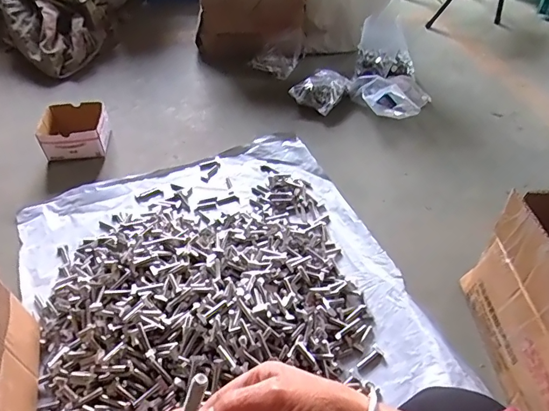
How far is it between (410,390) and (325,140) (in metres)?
0.689

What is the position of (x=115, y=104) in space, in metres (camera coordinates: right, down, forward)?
(-0.478, -0.306, 1.298)

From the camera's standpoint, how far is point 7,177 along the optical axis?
1082mm

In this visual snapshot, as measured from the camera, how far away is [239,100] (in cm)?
136.3

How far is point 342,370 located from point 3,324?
0.532 meters

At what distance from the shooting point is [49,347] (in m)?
0.753

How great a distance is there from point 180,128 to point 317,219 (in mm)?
525

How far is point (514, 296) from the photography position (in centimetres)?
67.3

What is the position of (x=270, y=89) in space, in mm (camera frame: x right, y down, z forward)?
(-13, -374, 1386)

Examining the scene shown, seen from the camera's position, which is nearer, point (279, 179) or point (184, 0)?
point (279, 179)

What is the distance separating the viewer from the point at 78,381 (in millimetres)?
673

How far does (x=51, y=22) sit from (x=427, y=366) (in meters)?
1.516

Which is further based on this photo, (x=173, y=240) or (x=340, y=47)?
(x=340, y=47)

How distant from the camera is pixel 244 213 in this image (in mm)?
984

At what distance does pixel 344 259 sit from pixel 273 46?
2.790 ft

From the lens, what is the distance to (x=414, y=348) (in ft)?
2.525

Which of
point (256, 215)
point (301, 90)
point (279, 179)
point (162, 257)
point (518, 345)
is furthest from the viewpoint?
point (301, 90)

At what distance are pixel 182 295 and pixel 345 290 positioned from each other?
1.021 ft

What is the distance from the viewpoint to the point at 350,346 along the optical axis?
2.476 feet

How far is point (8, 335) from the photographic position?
2.100 ft

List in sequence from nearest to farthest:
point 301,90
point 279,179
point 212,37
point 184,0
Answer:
point 279,179 < point 301,90 < point 212,37 < point 184,0

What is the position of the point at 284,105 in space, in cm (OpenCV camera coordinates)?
(3.1, -30.6, 131.9)

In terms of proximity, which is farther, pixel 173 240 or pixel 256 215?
pixel 256 215
